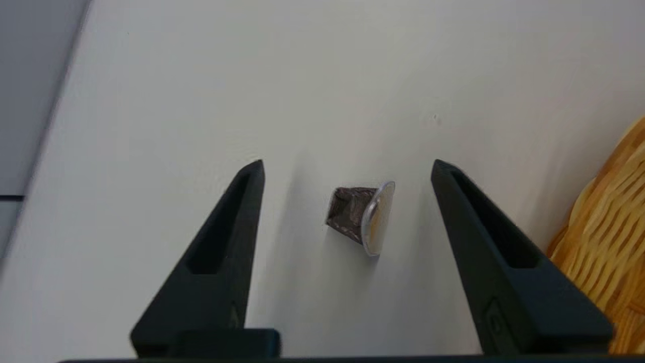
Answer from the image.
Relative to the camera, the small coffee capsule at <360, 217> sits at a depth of 15.0 centimeters.
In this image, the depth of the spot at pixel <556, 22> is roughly 16.4 centimeters.
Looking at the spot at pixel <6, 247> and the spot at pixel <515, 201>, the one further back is the spot at pixel <6, 247>.
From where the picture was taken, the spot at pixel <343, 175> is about 17.7 centimeters away.
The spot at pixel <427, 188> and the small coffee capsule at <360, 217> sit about 4.4 centimeters from each other.
